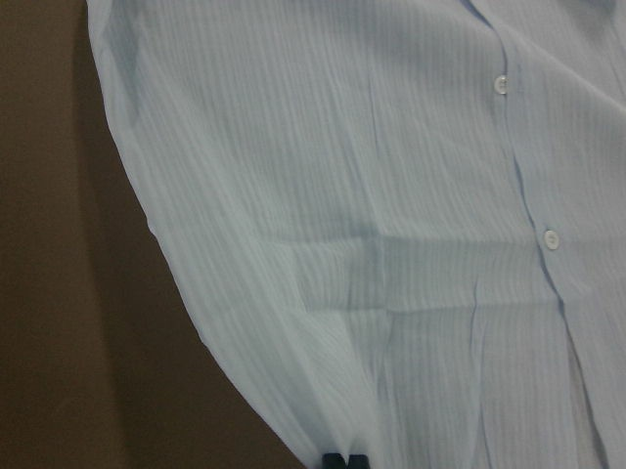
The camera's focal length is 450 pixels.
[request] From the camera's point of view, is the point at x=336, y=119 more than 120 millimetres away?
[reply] yes
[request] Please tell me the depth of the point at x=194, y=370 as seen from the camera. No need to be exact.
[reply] about 230 millimetres
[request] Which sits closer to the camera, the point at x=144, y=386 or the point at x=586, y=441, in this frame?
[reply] the point at x=144, y=386
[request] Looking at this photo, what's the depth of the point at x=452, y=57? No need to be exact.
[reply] about 305 millimetres
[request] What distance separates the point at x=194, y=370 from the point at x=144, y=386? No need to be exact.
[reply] about 24 millimetres
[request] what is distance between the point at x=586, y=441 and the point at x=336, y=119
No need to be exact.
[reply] about 241 millimetres
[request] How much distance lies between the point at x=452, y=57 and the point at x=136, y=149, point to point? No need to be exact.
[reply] about 211 millimetres
